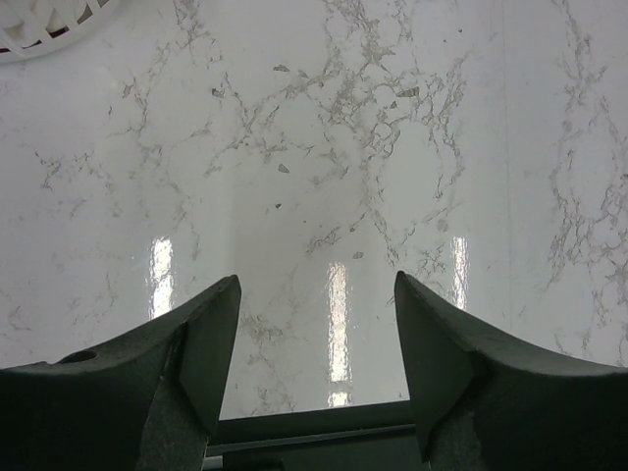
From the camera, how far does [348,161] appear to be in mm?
359

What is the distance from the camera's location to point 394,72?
14.69 inches

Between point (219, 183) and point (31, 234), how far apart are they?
148mm

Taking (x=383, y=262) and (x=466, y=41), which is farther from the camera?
(x=466, y=41)

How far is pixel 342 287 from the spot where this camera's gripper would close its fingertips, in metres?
0.208

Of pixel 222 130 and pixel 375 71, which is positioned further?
pixel 375 71

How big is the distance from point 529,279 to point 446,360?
1.209ft

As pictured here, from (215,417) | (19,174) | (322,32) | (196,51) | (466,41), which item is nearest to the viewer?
(215,417)

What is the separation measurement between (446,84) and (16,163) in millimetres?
387

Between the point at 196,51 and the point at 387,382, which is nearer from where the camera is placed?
the point at 196,51

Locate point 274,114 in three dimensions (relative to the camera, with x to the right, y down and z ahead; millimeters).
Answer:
(-40, -110, 343)

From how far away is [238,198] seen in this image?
33.4 cm

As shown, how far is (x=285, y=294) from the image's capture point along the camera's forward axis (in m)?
0.341

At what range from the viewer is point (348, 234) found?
357mm

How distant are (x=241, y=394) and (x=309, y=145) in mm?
227

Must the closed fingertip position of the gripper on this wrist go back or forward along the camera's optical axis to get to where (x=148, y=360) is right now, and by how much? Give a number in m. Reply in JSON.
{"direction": "back", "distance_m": 0.075}

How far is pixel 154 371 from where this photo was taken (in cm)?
7.5

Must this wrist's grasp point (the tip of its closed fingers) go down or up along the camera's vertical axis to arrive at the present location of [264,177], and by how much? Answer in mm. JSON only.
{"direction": "up", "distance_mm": 71}

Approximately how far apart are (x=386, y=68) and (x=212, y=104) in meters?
0.170

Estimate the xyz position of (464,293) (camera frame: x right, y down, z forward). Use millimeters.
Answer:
(145, 57, 384)

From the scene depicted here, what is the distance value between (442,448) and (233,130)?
0.984 feet

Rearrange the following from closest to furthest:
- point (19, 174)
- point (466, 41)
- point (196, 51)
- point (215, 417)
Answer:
point (215, 417) → point (19, 174) → point (196, 51) → point (466, 41)

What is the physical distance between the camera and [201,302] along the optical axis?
113 mm

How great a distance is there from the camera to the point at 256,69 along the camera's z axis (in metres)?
0.341

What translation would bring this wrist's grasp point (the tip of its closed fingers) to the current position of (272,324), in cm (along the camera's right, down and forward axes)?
(-4.0, 5.8, 18.8)

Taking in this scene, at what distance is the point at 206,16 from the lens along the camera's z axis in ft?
1.088

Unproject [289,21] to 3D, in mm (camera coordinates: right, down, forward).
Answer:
(-27, -198, 350)
